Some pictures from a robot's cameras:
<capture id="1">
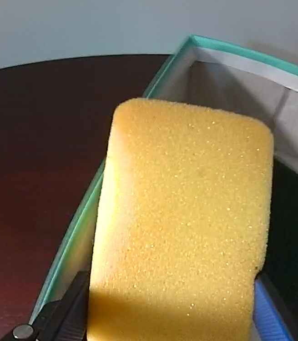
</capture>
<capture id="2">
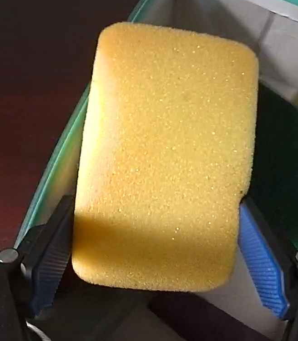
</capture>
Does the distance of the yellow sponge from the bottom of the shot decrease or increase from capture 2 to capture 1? Decrease.
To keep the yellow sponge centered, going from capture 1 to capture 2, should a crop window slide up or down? Up.
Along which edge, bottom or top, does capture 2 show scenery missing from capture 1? Bottom.
